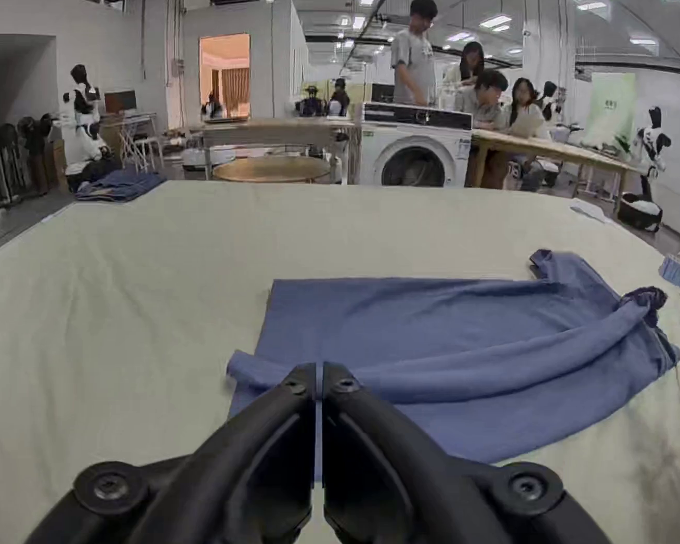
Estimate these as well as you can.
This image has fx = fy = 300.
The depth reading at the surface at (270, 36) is 176.8 inches.
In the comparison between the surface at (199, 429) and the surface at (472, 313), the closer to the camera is the surface at (199, 429).
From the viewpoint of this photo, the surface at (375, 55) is 261.4 inches away.
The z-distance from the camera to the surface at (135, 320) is 13.0 inches.
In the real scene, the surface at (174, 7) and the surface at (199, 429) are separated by 273.0 inches, point to point.
